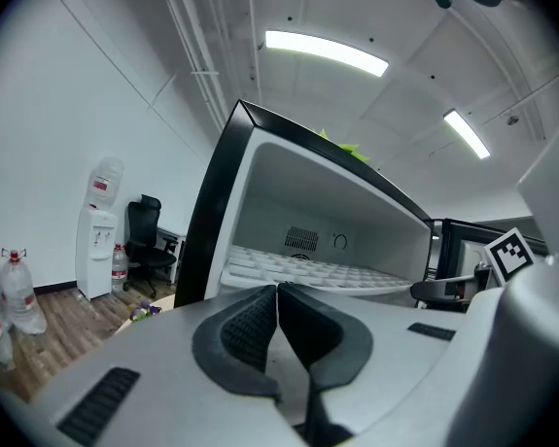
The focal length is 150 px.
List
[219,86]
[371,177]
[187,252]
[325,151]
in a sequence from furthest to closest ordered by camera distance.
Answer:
[219,86], [371,177], [325,151], [187,252]

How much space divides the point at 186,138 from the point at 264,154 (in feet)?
8.549

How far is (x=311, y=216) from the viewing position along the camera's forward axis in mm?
362

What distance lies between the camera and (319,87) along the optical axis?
198.1 cm

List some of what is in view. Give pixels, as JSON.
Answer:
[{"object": "shelf", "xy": [304, 269]}]

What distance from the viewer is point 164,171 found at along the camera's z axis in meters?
1.696

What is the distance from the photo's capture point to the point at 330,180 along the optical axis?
152 millimetres

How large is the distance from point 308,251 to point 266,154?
28.5 centimetres

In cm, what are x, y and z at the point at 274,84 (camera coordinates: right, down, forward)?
(-7.3, -256.8, 206.2)

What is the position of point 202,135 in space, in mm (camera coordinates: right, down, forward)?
(-1408, -1607, 2246)

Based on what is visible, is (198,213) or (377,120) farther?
(377,120)

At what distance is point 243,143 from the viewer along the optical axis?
0.101 metres

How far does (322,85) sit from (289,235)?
2994 millimetres

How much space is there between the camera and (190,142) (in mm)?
1999

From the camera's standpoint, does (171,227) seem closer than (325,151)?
No

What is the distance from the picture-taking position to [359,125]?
8.696 ft

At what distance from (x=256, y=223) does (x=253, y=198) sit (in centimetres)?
5.5

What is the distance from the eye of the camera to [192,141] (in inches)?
80.97
